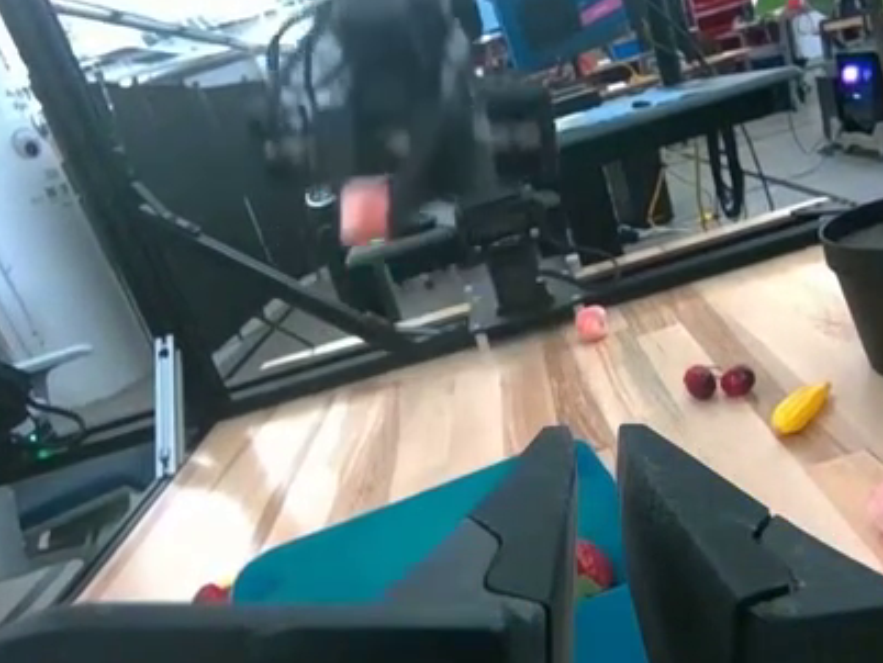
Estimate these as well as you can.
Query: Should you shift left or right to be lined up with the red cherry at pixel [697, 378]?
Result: I'm going with right.
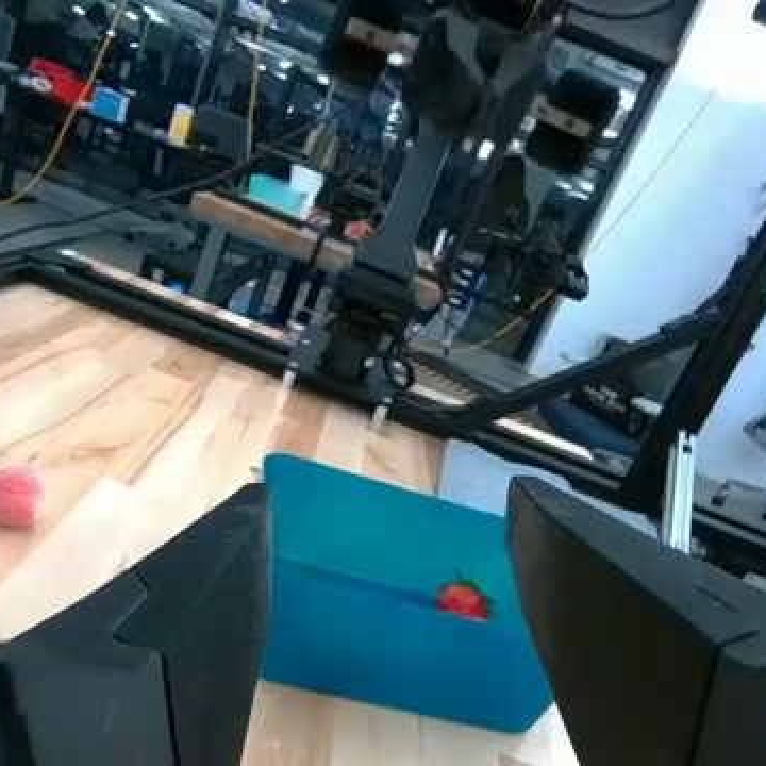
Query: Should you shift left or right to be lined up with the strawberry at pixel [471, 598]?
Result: I'm going with right.
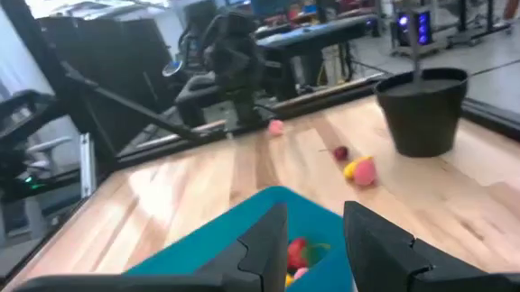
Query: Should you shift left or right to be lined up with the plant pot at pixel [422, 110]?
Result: I'm going with right.
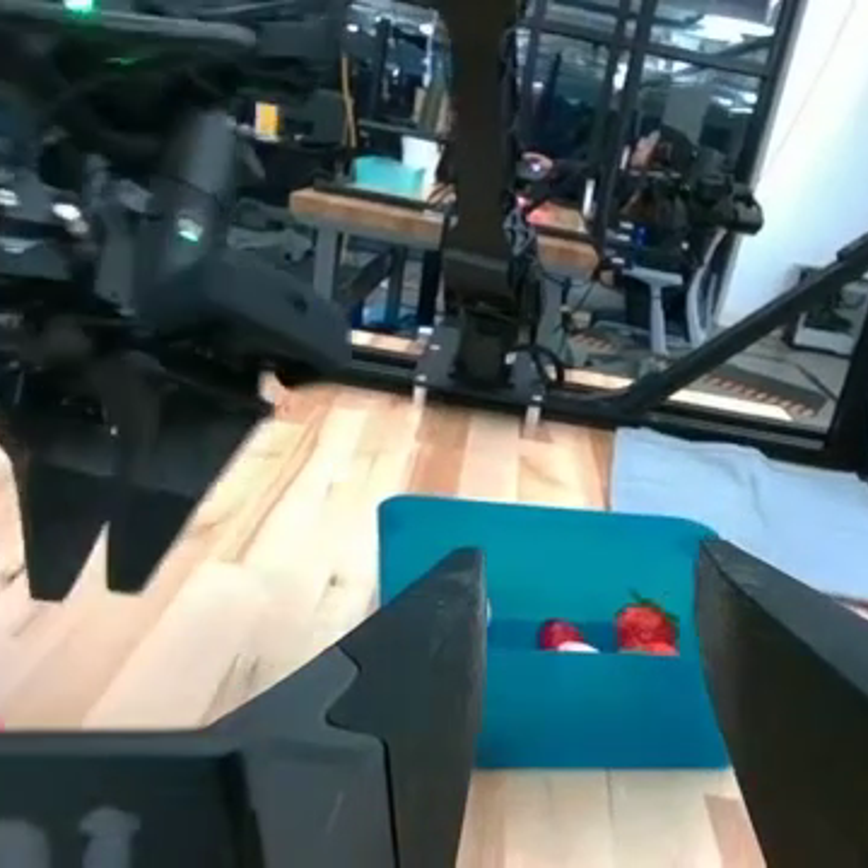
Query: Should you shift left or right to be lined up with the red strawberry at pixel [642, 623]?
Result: I'm going with right.
